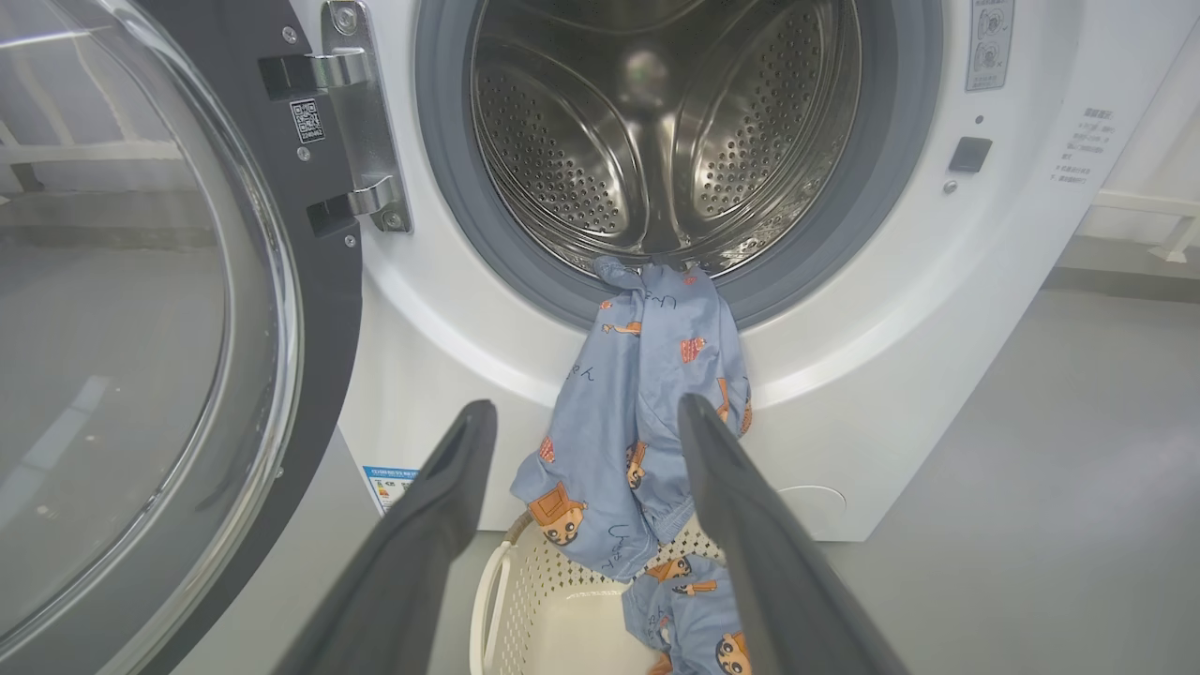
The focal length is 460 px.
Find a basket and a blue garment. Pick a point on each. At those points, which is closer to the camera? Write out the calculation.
Basket: pixel (547, 615), depth ≈ 48.8 cm
Blue garment: pixel (602, 486), depth ≈ 37.2 cm
Compare the depths: 37.2 < 48.8
Answer: blue garment
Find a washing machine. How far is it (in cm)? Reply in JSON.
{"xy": [322, 186], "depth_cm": 25.2}
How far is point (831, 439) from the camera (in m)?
0.428
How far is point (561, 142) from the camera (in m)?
0.613
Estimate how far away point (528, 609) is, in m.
0.463
